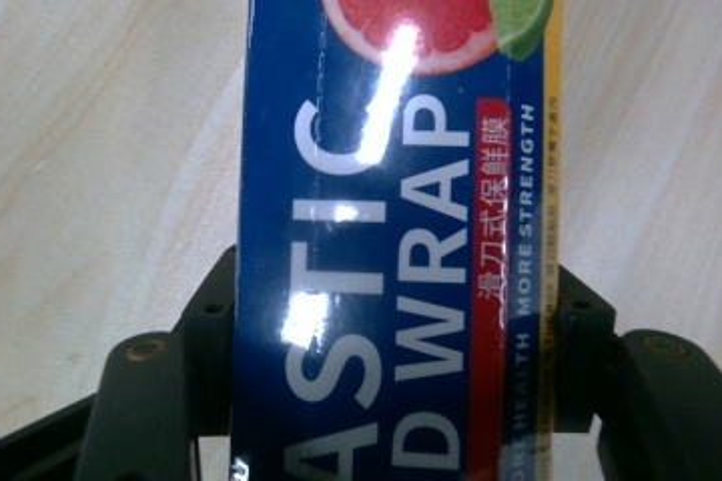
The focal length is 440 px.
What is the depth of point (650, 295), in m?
0.12
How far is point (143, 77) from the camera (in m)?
0.12
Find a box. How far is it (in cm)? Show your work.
Pixel: (398, 281)
Edges: (238, 236), (557, 244)
Apparent size = √((557 − 238)² + (244 − 236)²) = 319 px
Physical size ≈ 4.2 cm
Depth = focal length × physical size / apparent size = 440 × 4.2 / 319 = 5.8 cm
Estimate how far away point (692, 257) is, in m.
0.12
